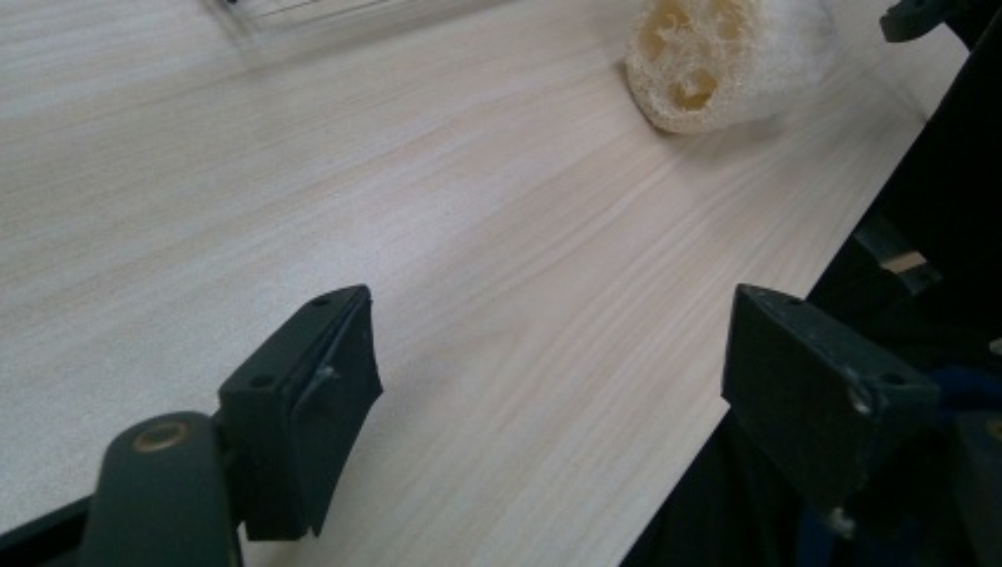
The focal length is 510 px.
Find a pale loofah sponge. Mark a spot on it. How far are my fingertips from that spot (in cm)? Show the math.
Where the fingertips would meet: pixel (544, 317), depth: about 11.4 cm
Pale loofah sponge: pixel (724, 55), depth: about 20.9 cm
Forward = object depth - fingertip depth = 20.9 - 11.4 = 9.5 cm
Right of the fingertips: about 8.2 cm
Down from the fingertips: about -10.1 cm
Total distance = sqrt(forward^2 + right^2 + down^2) = sqrt(9.5^2 + 8.2^2 + (-10.1)^2) = 16.1 cm
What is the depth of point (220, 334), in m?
0.133
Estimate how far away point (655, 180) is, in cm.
22.3
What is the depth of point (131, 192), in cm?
13.8
